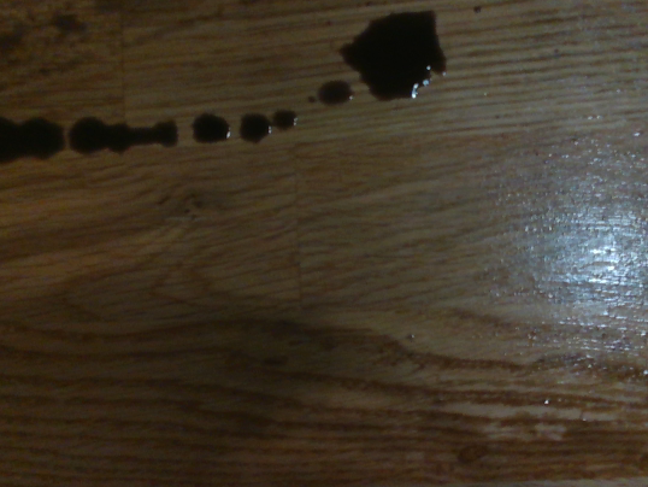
What's the depth of the spot at pixel (221, 25) in this frame (metres)? Just the number. -> 0.216
Find the distance between the spill @ (394, 52) and the camera. [metres] Just the number. -> 0.215
What is the Euclidean distance between the spot at pixel (294, 93) and the spill @ (394, 52) (metres)? Just the number. -> 0.032
What's the camera's distance to the spot at pixel (186, 53) (metres)? Just the number. -> 0.216
